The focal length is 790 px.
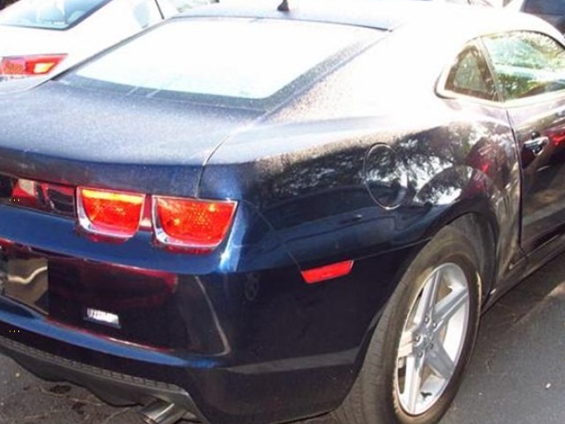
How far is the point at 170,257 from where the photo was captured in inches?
87.8

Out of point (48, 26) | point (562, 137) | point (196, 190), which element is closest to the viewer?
point (196, 190)

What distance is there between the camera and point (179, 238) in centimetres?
224

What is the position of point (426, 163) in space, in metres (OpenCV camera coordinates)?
(0.51, -0.17, 2.80)

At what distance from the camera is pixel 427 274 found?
2791mm

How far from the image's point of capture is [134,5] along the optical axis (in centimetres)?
704

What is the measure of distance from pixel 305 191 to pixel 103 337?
0.74m

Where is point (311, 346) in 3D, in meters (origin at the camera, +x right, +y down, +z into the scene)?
(0.09, 0.42, 2.46)

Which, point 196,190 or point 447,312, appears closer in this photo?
point 196,190

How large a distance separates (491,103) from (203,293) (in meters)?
1.76

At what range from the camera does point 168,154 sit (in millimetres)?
2307

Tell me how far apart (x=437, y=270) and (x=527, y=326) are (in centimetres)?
145

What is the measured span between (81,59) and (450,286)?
1933 millimetres

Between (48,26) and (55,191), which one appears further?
(48,26)

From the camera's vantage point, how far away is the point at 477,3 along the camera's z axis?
14.8 metres

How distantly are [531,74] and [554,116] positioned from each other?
25cm

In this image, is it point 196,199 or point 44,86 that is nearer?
point 196,199

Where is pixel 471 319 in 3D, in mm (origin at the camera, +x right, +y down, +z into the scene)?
(760, 433, 3189)

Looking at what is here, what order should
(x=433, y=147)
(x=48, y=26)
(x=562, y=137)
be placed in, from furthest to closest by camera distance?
(x=48, y=26), (x=562, y=137), (x=433, y=147)

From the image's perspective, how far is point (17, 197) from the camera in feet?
8.10

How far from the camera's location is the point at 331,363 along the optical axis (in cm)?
253

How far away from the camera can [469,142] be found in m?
3.05

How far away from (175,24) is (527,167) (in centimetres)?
176
